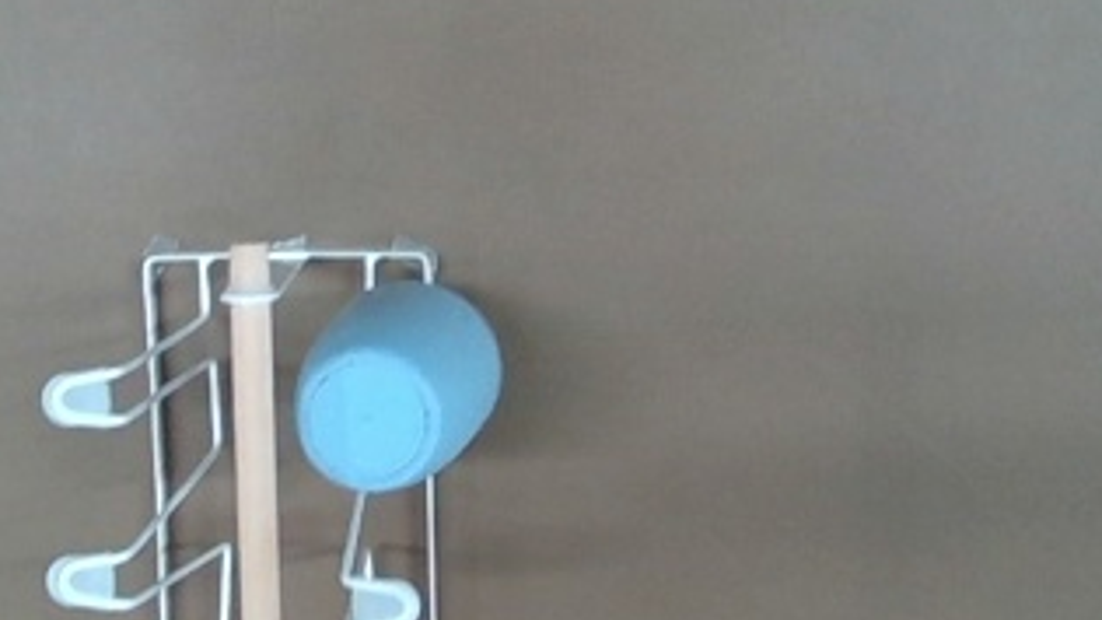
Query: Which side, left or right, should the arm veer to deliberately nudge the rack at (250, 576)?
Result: left
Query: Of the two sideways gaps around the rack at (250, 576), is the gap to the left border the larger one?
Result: no
